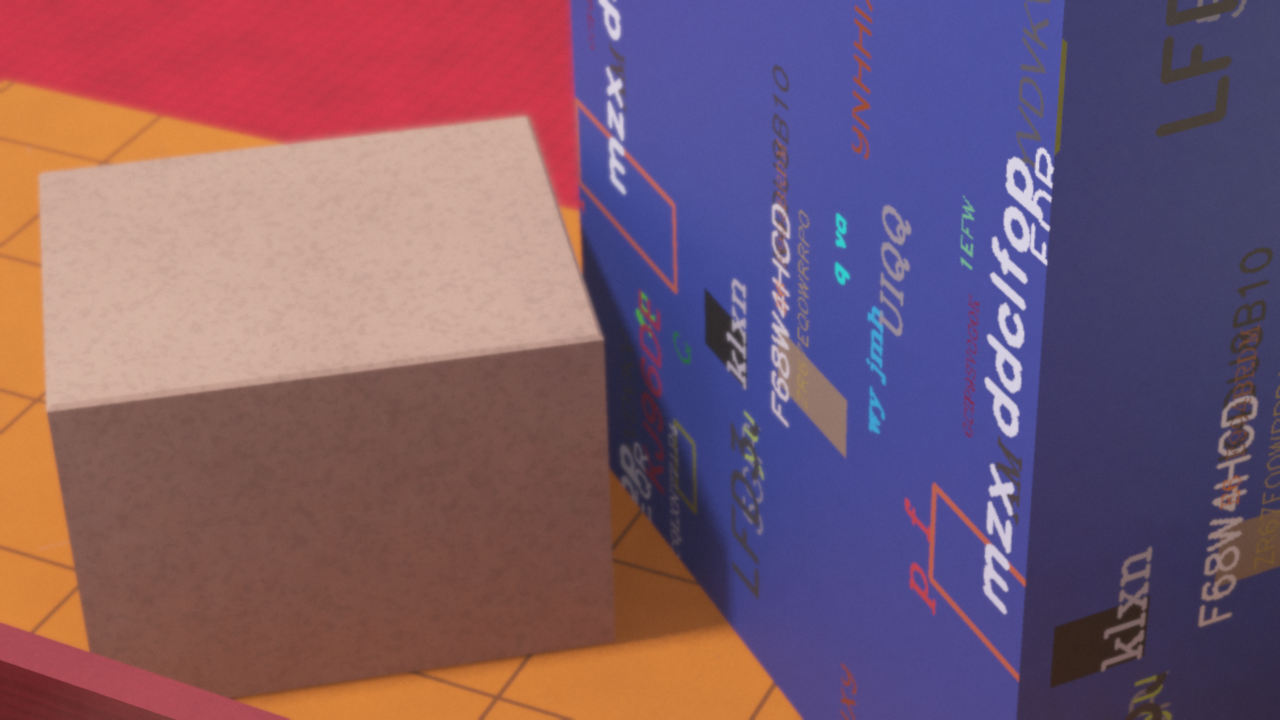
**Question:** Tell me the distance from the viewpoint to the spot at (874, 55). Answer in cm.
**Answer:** 39.4 centimetres

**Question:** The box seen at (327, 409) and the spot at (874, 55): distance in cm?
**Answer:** 12.3 centimetres

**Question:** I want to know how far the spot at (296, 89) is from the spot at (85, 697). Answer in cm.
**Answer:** 201.3 centimetres

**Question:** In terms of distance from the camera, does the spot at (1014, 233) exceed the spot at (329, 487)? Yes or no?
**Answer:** no

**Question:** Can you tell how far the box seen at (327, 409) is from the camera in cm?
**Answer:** 46.6 centimetres

